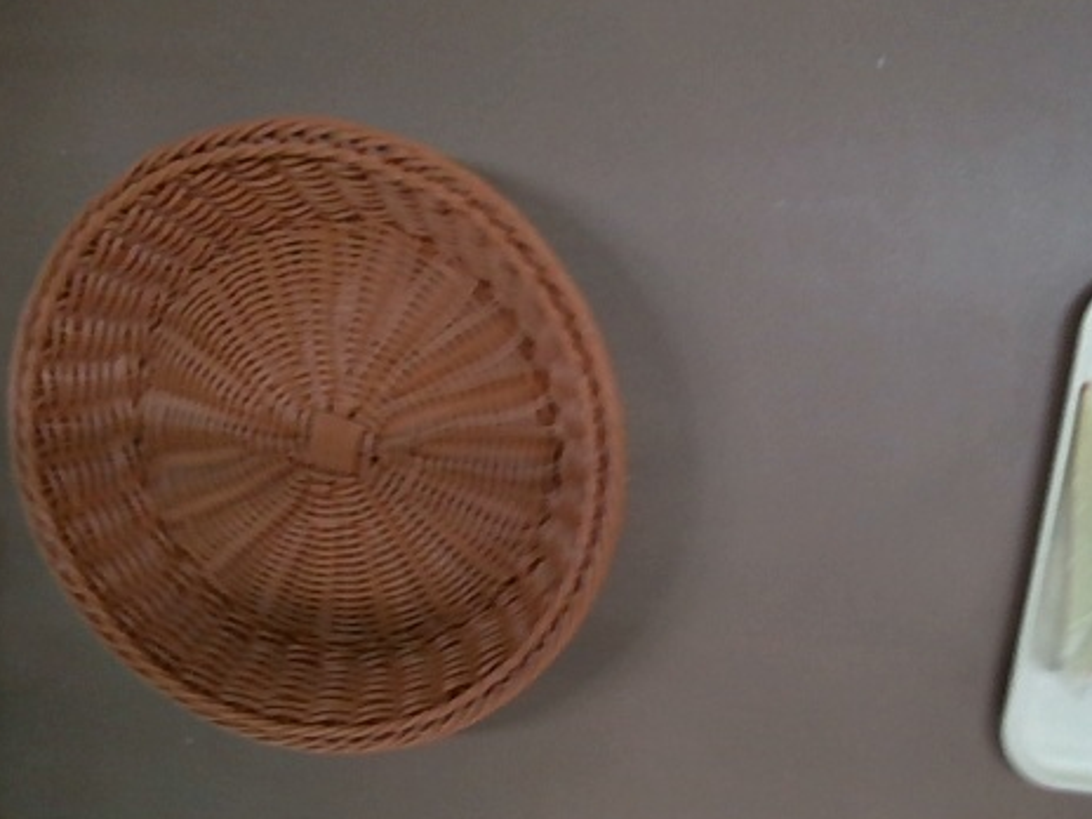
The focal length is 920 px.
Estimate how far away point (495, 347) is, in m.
0.44
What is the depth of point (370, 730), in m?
0.44
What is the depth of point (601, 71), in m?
0.43
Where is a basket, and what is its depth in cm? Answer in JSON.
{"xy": [318, 431], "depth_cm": 45.6}
